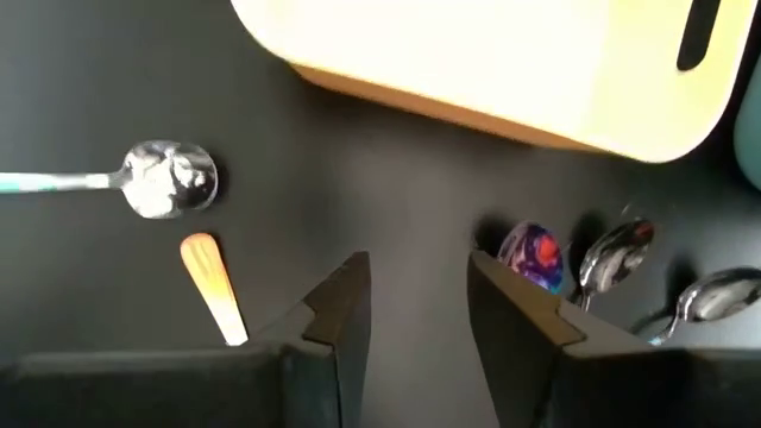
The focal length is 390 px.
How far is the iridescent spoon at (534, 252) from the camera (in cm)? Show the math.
Physical span ~ 3.7 cm
Edge pixels: (507, 236), (563, 270)
Span in pixels = sqrt((563 - 507)**2 + (270 - 236)**2) = 66 px
Distance from the camera = focal length * physical span / span in pixels = 390 * 3.7 / 66 = 21.9 cm
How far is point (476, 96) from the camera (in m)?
0.218
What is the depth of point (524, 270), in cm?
20.3
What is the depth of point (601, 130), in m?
0.210
